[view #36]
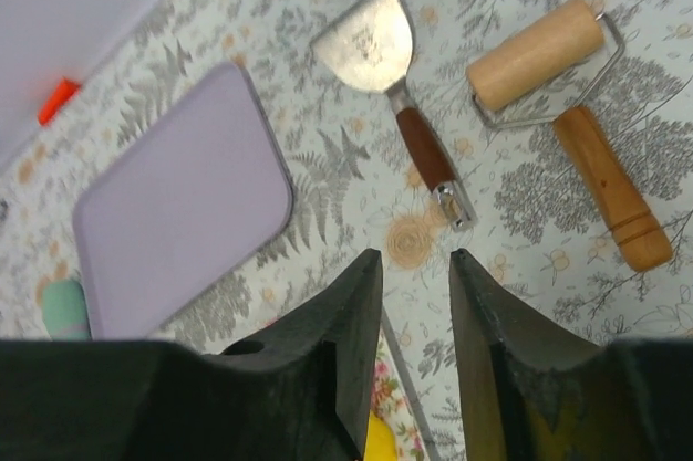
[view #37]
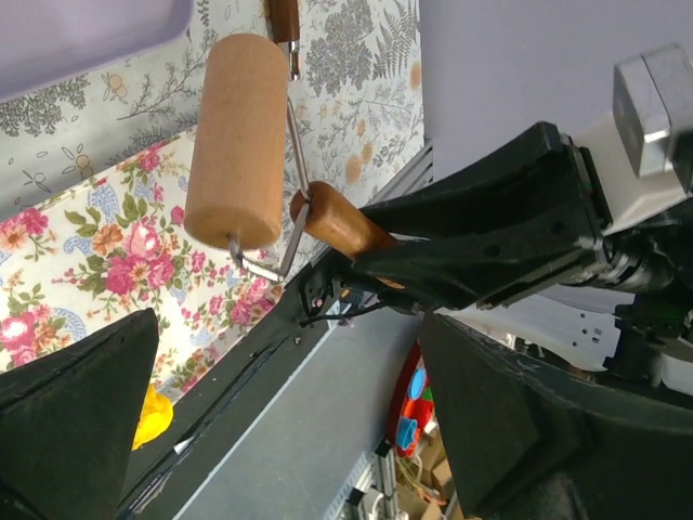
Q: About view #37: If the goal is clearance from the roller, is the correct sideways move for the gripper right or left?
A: right
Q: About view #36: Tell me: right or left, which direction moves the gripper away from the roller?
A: left
